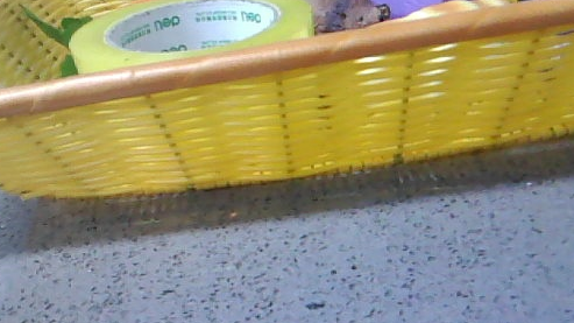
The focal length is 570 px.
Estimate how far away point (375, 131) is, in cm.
22.6
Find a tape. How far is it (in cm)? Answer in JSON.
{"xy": [192, 28], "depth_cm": 30.4}
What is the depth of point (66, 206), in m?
0.259
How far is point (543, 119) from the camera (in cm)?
23.5
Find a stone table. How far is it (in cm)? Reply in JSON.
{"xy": [296, 279], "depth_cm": 20.3}
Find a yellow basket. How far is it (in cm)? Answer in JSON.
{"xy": [330, 109], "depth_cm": 21.0}
